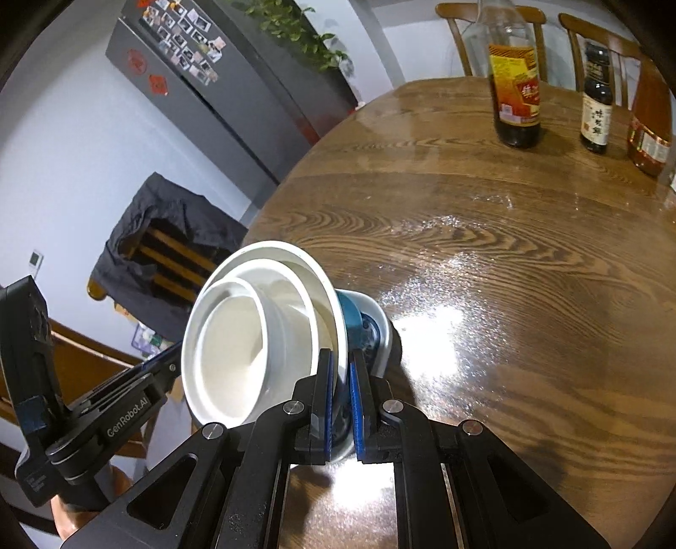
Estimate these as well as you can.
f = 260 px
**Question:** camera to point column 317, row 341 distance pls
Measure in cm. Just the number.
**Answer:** 11.4

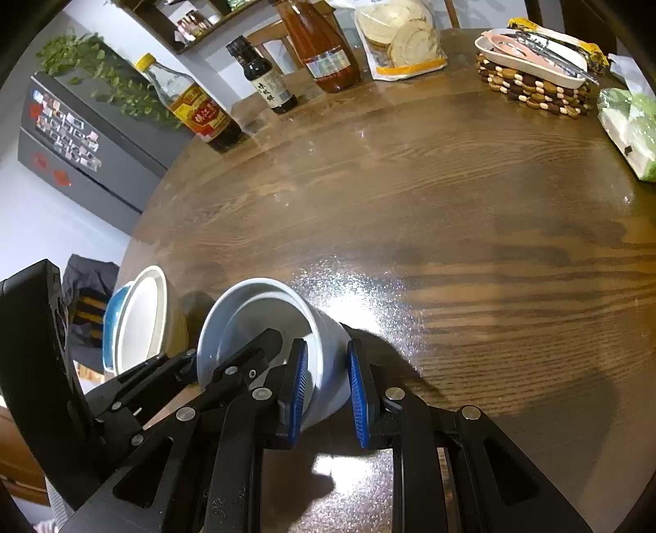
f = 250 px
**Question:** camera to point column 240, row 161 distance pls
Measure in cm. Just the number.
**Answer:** 33.3

